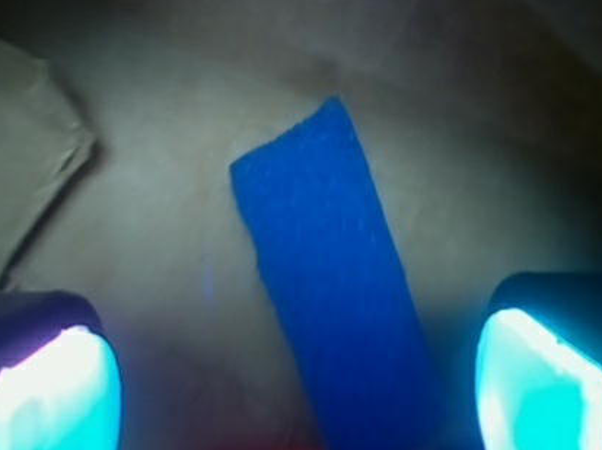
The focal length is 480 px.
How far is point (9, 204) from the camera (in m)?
0.117
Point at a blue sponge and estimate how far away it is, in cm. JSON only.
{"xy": [331, 271], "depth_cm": 9.6}
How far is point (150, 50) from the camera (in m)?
0.121
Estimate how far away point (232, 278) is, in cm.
11.6
